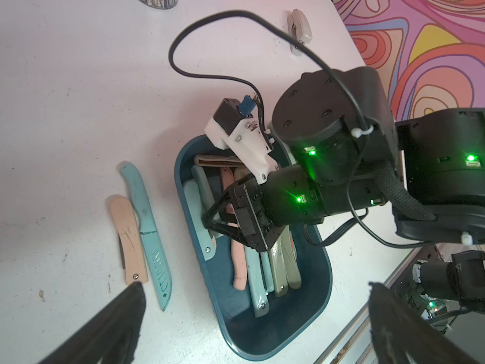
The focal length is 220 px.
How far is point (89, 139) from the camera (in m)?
0.276
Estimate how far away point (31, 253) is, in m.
0.222
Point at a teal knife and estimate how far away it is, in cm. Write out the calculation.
Pixel: (151, 240)
Endpoints: (127, 162), (168, 301)
Span in pixels = sqrt((168 - 127)^2 + (301 - 162)^2) = 145 px
Physical span ≈ 16.2 cm
Distance from the camera = focal length * physical span / span in pixels = 220 * 16.2 / 145 = 24.6 cm
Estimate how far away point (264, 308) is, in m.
0.292
